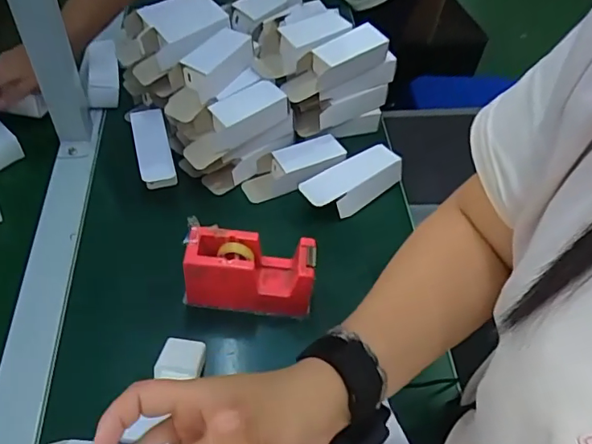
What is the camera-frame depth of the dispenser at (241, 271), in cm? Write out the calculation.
Opposite edges: (183, 264), (314, 280)
True size across the view ≈ 13.9 cm
Size in pixels = √((314 - 183)² + (280 - 264)²) = 132 px
Focal length ≈ 500 px
Distance = focal length × true size / size in pixels = 500 × 13.9 / 132 = 52.7 cm
